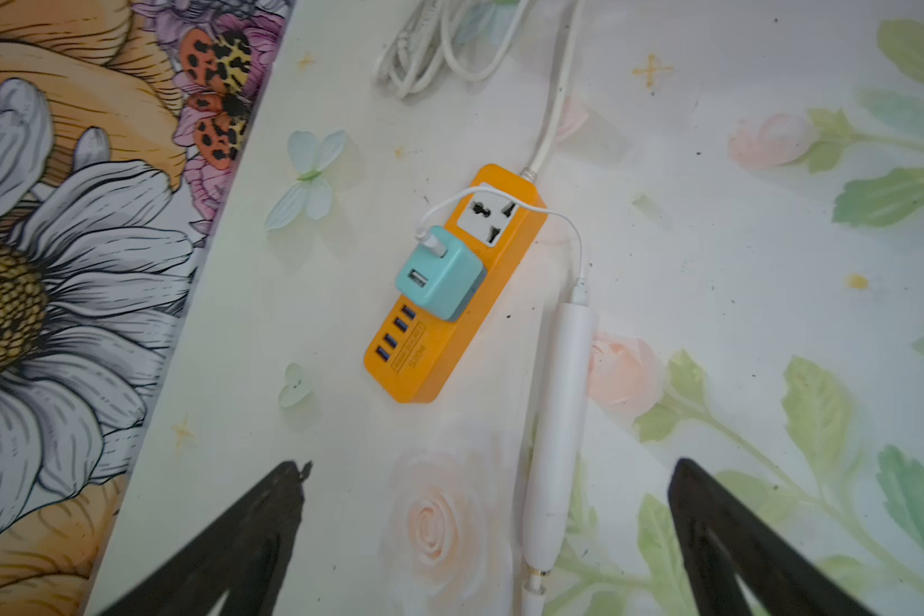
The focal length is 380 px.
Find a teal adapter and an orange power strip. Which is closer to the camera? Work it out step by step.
Teal adapter: pixel (436, 281), depth ≈ 20.5 cm
Orange power strip: pixel (417, 346), depth ≈ 24.8 cm
Compare the depths: 20.5 < 24.8
Answer: teal adapter
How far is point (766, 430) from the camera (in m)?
0.196
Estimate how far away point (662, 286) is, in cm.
23.2
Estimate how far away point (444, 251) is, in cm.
20.5
